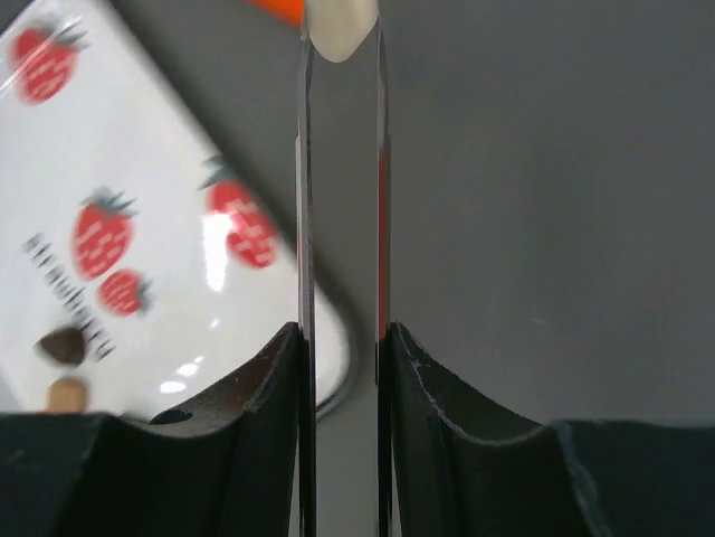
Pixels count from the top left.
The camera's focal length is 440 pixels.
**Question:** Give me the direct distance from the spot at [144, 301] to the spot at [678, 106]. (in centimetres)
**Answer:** 35.6

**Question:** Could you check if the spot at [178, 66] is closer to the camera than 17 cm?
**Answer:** No.

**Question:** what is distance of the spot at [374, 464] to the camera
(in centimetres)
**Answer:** 27.9

